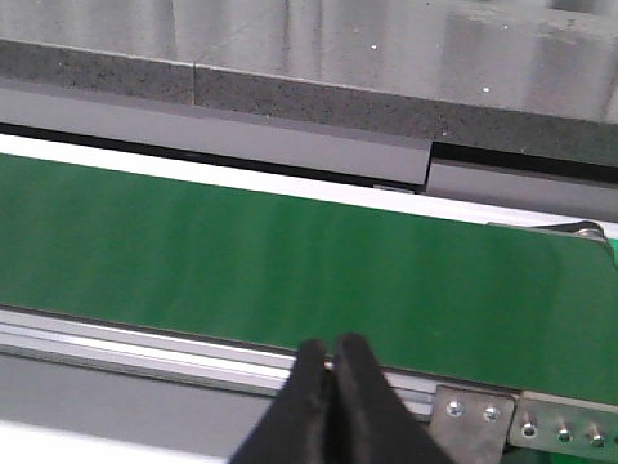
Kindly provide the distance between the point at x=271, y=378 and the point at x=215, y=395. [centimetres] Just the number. 7.4
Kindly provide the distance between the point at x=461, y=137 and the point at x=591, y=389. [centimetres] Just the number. 31.2
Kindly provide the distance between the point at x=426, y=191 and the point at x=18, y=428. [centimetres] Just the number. 39.9
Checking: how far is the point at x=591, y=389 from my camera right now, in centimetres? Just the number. 27.6
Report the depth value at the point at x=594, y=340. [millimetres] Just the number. 307
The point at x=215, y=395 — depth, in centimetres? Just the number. 35.1
